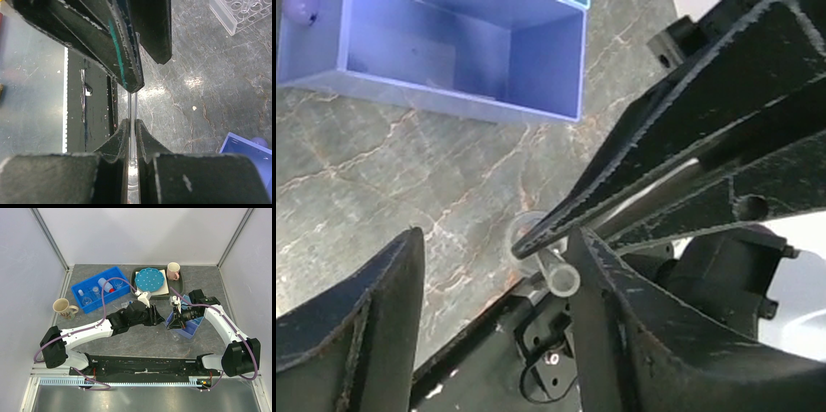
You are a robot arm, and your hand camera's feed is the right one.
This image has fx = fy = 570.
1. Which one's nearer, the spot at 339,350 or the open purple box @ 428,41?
The spot at 339,350
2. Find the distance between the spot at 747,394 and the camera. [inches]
About 2 in
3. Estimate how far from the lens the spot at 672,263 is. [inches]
About 17 in
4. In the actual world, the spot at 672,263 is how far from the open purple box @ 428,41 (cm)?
About 24 cm
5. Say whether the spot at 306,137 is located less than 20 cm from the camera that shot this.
No
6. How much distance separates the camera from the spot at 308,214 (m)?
About 0.30 m
